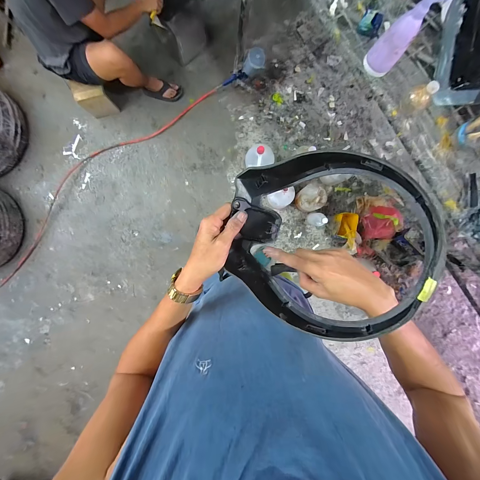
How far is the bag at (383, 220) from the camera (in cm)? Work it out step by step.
Edge pixels: (359, 222), (402, 222)
Actual size ≈ 27.6 cm
Size in the image = 402 - 359 = 43 px
Focal length ≈ 200 px
Depth = focal length * actual size / size in the image = 200 * 27.6 / 43 = 128.4 cm
